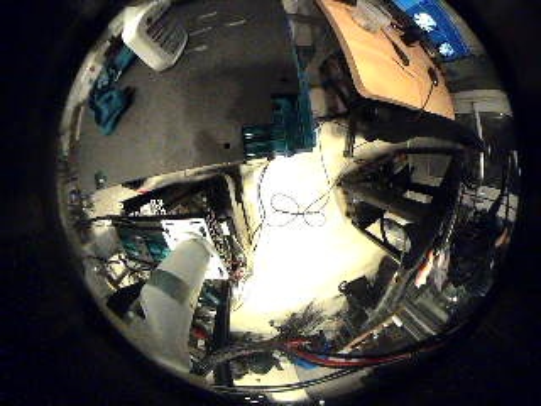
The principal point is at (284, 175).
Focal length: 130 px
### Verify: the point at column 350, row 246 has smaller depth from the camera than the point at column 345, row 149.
No.

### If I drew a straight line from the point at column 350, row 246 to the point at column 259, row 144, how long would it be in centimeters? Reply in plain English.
About 158.4 cm apart.

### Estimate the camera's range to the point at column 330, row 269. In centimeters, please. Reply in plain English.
Maybe 122.0 cm.

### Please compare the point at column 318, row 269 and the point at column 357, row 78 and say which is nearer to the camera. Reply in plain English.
Should be the point at column 357, row 78.

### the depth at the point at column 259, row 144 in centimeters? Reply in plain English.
The point at column 259, row 144 sits about 18.8 cm away.

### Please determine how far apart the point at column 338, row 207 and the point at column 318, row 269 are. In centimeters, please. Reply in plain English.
That's roughly 78.3 cm.

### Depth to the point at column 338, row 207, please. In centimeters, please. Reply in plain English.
I'd estimate 114.7 cm.

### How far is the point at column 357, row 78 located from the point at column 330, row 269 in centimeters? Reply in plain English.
Somewhere around 173.8 cm.

